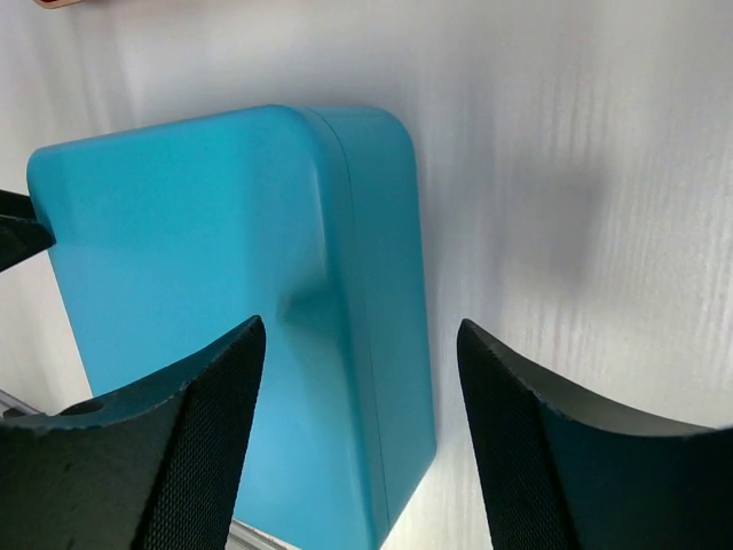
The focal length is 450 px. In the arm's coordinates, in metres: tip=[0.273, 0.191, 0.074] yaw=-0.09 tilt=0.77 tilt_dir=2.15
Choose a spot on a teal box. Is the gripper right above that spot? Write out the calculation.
Teal box: pixel (273, 212)
Spot straight below the gripper: (367, 323)
Gap right in the image ≈ -0.027 m
Gap up in the image ≈ 0.038 m
Image right, in the arm's axes = (cos(yaw), sin(yaw)) = (cos(-0.09), sin(-0.09)) = (0.996, -0.090)
Image up, in the arm's axes = (-sin(yaw), cos(yaw)) = (0.090, 0.996)
Move = gap right × image right + gap up × image up = -0.027 × (0.996, -0.090) + 0.038 × (0.090, 0.996) = (-0.023, 0.040) m
Goal = tip + move = (0.273, 0.191) + (-0.023, 0.040) = (0.250, 0.231) m
Distance to move = √((-0.023)² + 0.040²) = 0.046 m
Lined up (within 0.02 m)? 0.046 ≥ 0.02, so no
